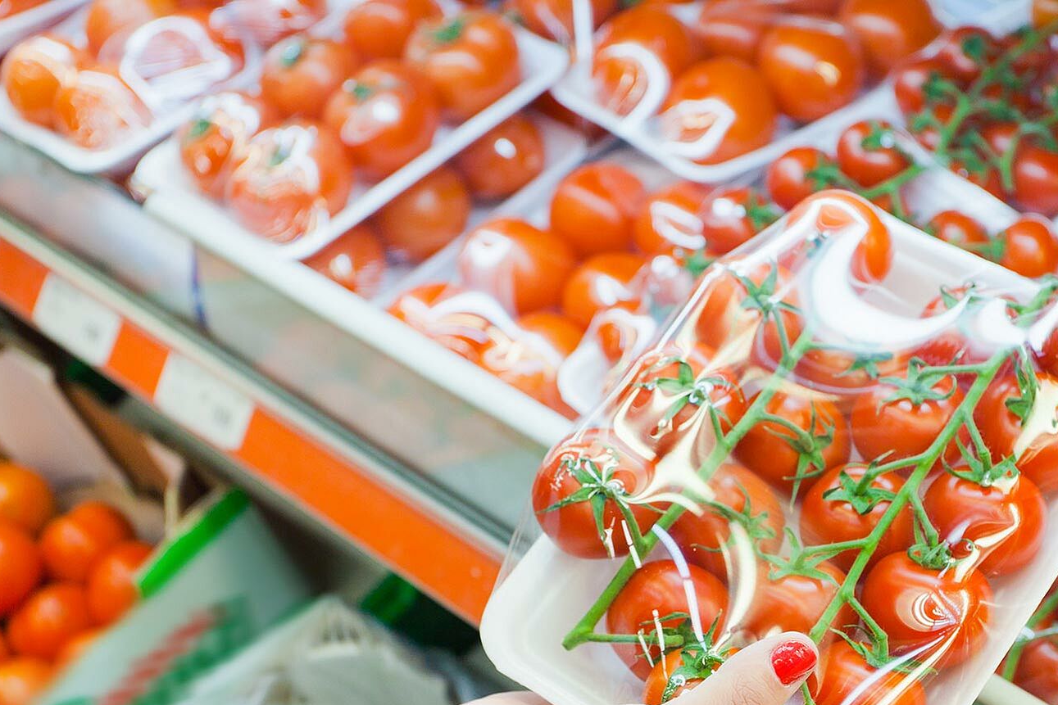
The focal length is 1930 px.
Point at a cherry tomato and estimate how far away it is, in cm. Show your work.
Location: (591, 495)
Edges: (585, 433), (599, 558)
Apparent span = sqrt((599 - 585)^2 + (558 - 433)^2) = 126 px
True span ≈ 3.2 cm
Depth = focal length * true span / apparent span = 1930 * 3.2 / 126 = 49.0 cm
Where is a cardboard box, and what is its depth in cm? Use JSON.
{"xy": [137, 652], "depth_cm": 74.6}
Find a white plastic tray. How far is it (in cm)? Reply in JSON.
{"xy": [948, 695], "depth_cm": 47.2}
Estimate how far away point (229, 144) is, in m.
0.70
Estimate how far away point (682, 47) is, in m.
0.73
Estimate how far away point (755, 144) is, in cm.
70.2
